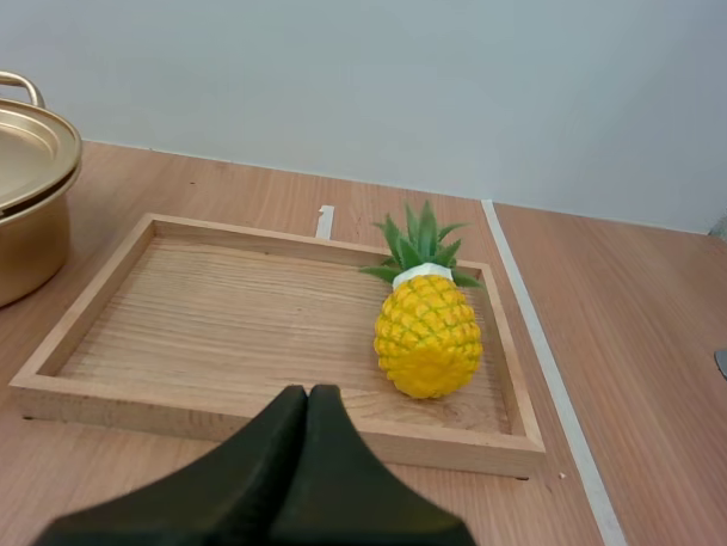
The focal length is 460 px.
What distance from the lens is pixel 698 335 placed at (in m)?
0.373

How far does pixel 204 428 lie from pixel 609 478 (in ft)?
0.724

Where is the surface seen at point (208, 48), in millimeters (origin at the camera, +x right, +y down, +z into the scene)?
(-138, -200, 412)

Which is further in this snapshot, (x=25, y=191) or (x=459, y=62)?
(x=459, y=62)

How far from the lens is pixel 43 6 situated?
0.394m

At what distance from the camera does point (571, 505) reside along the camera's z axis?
23.7 cm

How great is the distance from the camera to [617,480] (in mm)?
253

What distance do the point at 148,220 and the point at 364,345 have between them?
0.598ft

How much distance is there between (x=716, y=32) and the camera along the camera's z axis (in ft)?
1.293

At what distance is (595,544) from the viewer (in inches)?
8.77

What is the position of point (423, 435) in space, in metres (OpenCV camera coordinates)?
(0.030, 0.081, 0.229)

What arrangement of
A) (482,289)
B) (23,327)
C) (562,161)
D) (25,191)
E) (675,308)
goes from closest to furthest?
(25,191)
(23,327)
(482,289)
(675,308)
(562,161)

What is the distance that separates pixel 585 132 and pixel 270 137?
30.9cm

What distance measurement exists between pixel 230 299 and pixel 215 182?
17.8 cm

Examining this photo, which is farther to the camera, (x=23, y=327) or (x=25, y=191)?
(x=23, y=327)

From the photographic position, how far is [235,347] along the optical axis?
0.275m

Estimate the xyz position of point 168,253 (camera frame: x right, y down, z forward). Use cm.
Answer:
(-14.0, -1.4, 33.1)

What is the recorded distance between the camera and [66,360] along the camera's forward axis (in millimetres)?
246

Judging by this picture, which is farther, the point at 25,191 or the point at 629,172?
the point at 629,172

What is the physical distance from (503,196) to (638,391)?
249 mm

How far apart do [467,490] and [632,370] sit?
171 millimetres

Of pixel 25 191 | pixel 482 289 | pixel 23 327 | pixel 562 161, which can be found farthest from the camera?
pixel 562 161

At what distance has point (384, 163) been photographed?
18.72 inches
